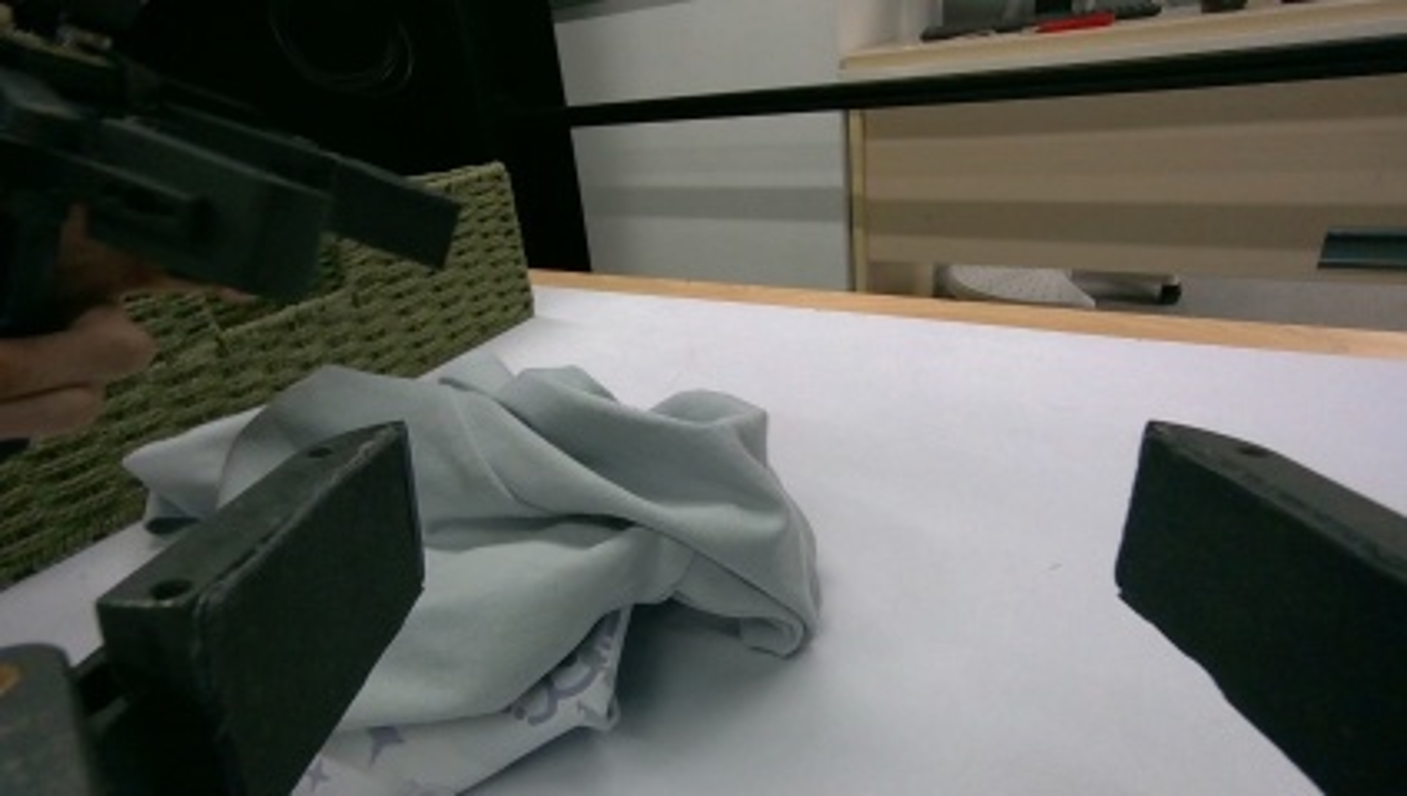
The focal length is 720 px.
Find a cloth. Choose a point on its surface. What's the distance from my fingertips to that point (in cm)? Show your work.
Where the fingertips would meet: at (758, 453), depth ~ 11.2 cm
Cloth: at (602, 505), depth ~ 19.8 cm
Forward = object depth - fingertip depth = 19.8 - 11.2 = 8.6 cm
Right of the fingertips ~ -3.6 cm
Down from the fingertips ~ 2.1 cm
Distance = sqrt(forward**2 + right**2 + down**2) = sqrt(8.6**2 + (-3.6)**2 + 2.1**2) = 9.6 cm
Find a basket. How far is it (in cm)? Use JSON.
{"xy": [393, 316], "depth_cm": 47.0}
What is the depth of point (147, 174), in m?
0.164
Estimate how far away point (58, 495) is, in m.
0.332
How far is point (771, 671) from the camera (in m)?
0.227
